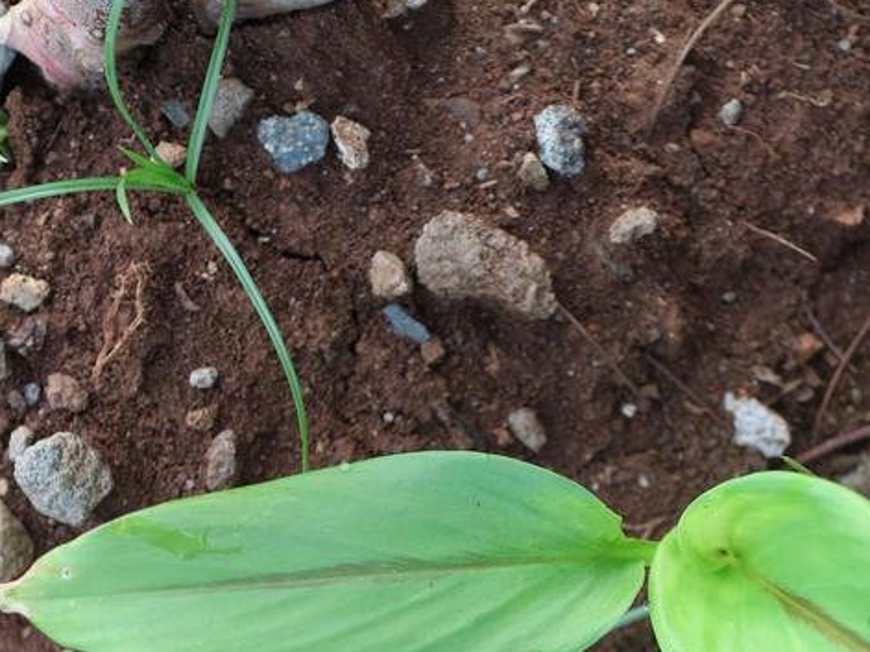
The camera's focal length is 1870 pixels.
Please estimate how far the gray stone located at (483, 265) lies from the thin grass blade located at (261, 313). Give it in cm.
Answer:
5.1
Sanity check: how long is the gray stone located at (483, 265) really in cm?
Answer:
3.0
With the gripper opened to 3 centimeters, will the gray stone located at (483, 265) fit between the fingers?
Answer:
yes
